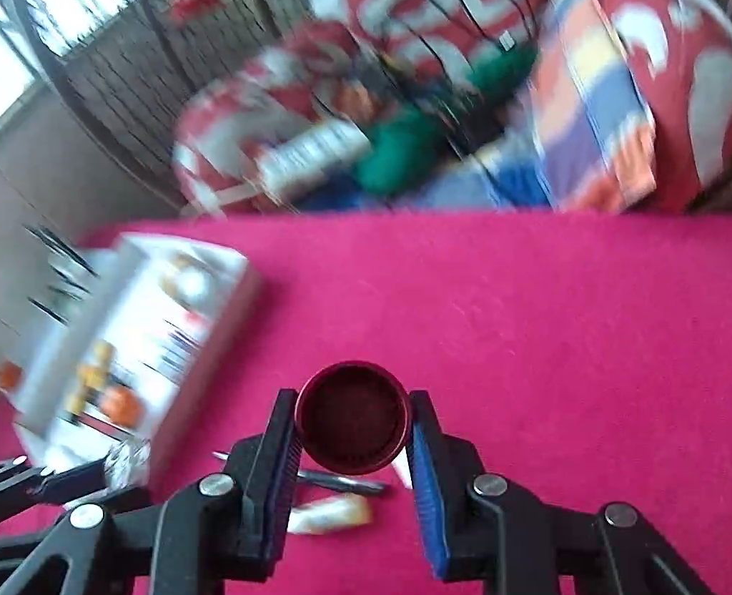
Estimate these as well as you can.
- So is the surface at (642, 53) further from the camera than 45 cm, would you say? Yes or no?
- No
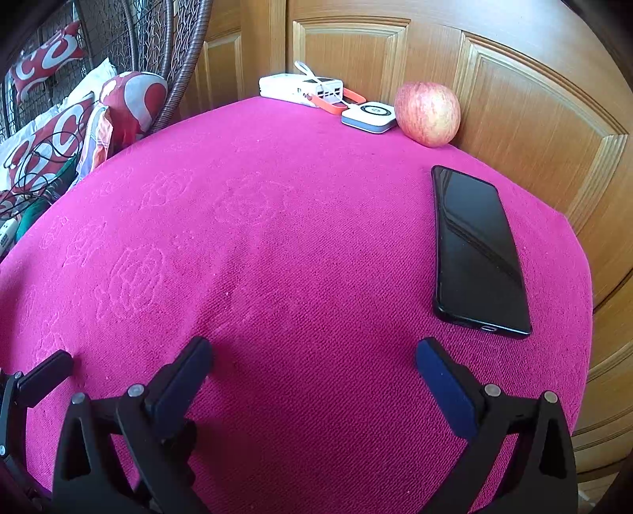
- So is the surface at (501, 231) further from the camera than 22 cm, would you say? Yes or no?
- No
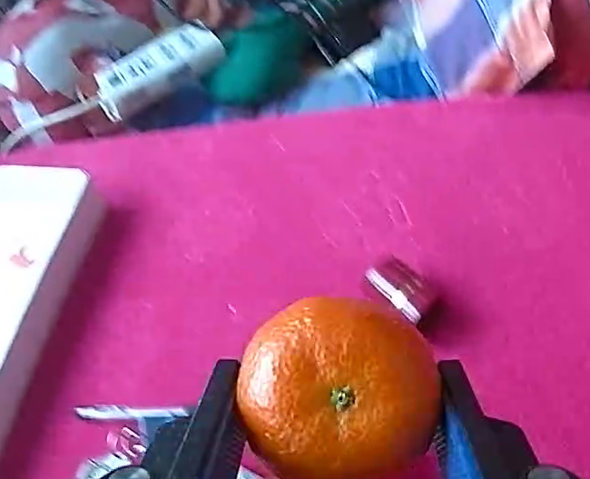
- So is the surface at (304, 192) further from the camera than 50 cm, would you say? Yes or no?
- No
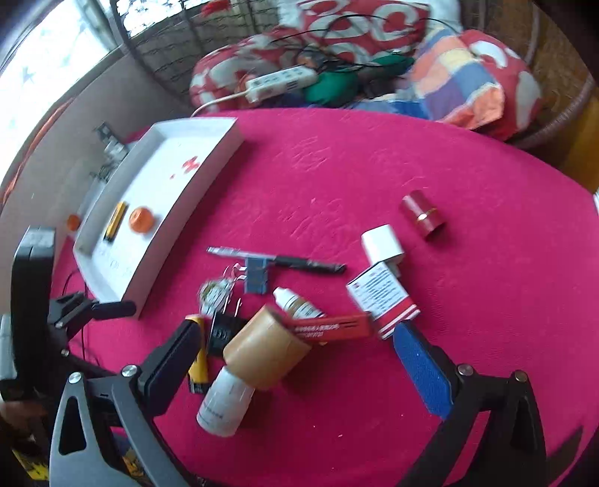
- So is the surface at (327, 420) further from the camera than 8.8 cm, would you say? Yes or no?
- Yes
